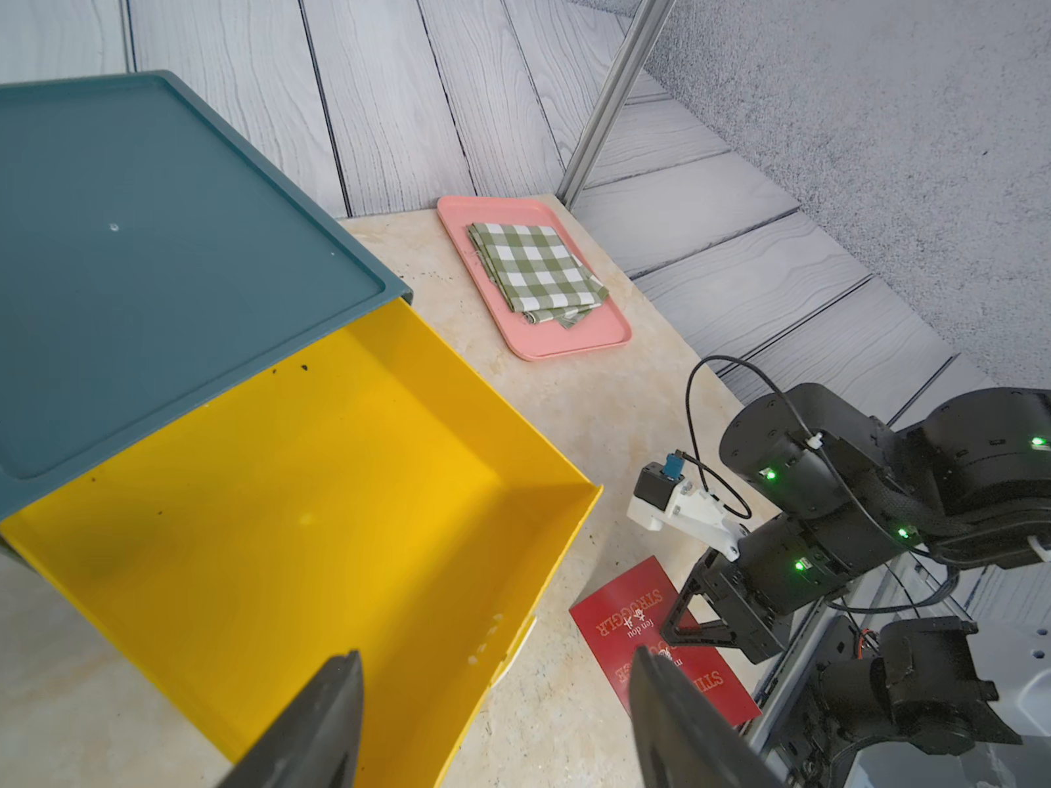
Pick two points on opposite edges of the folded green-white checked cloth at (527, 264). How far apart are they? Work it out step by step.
Real span ≈ 19.4 cm
Endpoints: (490, 223), (578, 321)
Apparent span = √((578 − 490)² + (321 − 223)²) = 132 px
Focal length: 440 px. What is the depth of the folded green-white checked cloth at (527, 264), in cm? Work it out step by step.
Distance = focal length × real span / apparent span = 440 × 19.4 / 132 = 64.7 cm
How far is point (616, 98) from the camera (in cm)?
72.7
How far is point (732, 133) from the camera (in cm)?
64.6
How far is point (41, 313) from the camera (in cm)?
17.0
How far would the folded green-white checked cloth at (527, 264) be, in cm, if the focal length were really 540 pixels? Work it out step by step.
Distance = focal length × real span / apparent span = 540 × 19.4 / 132 = 79.4 cm
